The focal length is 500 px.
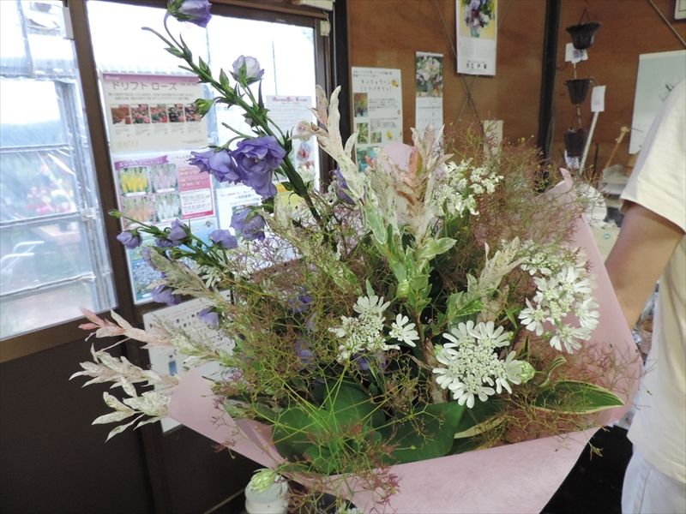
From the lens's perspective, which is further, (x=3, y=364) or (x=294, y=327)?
(x=3, y=364)

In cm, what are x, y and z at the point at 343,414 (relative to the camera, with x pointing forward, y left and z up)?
(46, 0, -14)

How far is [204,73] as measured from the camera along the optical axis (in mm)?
449

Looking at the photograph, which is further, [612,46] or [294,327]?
[612,46]

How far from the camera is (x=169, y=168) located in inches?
66.3

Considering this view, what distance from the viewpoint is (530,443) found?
0.45 meters

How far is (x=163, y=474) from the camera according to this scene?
1781 millimetres

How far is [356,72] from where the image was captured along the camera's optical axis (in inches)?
80.1

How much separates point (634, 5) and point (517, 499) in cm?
284

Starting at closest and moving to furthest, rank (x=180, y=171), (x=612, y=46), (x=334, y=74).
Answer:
(x=180, y=171) → (x=334, y=74) → (x=612, y=46)

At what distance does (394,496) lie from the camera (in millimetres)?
420

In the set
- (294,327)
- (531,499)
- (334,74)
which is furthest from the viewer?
(334,74)

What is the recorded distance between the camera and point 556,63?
116 inches

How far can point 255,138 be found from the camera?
426 millimetres

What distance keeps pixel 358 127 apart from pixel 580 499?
1613mm

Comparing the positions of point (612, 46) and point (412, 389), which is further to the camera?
point (612, 46)

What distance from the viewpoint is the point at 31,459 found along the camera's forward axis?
1.50 m

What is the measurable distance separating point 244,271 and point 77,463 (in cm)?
148

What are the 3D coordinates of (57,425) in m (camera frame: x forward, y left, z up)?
(1.54, 0.87, -0.51)

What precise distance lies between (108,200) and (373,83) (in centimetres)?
116

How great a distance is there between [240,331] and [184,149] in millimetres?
1357

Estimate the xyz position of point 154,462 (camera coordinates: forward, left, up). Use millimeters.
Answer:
(1742, 653, -712)

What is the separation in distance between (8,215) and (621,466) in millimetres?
2236
